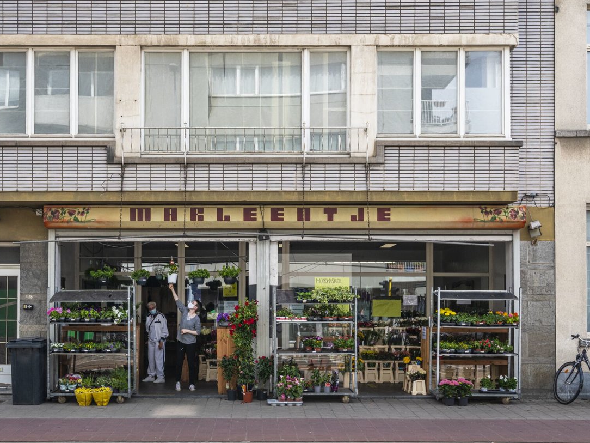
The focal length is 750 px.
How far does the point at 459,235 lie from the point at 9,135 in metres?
8.29

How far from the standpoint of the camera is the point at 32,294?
1379 cm

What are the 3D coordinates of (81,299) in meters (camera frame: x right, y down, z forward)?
(-3.73, 1.37, 13.06)

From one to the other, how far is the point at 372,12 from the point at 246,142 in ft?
10.5

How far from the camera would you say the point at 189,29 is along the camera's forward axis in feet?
43.3

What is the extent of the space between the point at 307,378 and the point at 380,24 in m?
6.50

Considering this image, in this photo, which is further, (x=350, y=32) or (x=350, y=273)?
(x=350, y=273)

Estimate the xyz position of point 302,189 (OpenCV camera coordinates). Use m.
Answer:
(0.13, -0.57, 13.11)

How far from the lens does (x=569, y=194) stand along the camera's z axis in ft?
45.5

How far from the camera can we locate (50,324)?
13.4 meters

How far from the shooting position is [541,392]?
13.9 meters

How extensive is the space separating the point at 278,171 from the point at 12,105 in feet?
16.1

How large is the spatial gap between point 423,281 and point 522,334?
271 centimetres

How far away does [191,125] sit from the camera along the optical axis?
13.4 meters

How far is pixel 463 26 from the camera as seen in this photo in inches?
520

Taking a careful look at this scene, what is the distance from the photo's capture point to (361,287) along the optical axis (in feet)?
52.1

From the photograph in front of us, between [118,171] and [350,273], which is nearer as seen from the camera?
[118,171]

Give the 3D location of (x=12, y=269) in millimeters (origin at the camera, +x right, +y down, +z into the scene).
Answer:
(-5383, 911, 14171)

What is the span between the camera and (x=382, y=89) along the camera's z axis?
1336cm

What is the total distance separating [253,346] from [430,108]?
17.5ft
